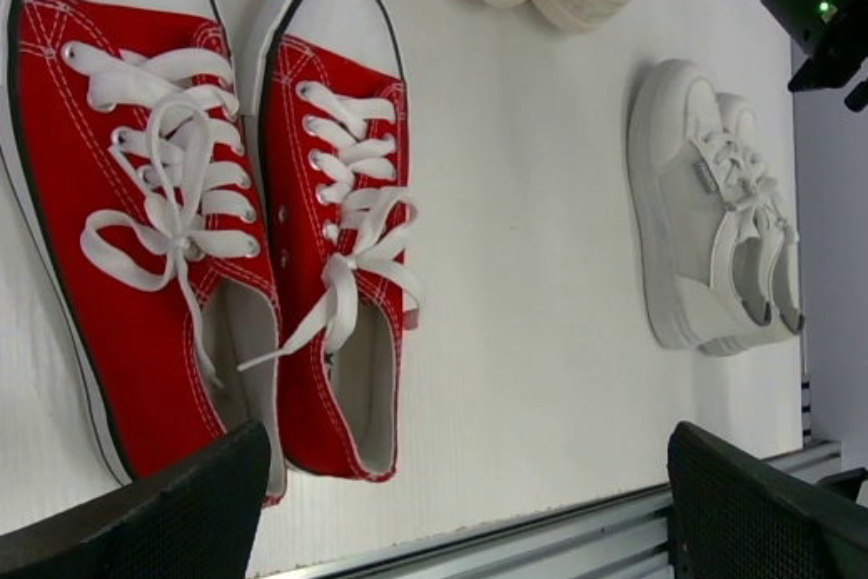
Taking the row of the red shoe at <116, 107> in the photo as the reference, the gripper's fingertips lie below it.
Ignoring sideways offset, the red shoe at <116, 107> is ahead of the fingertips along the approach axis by 14.3 cm.
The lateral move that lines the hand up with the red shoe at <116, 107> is 13.1 cm left.
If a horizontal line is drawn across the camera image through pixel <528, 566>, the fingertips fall above it.
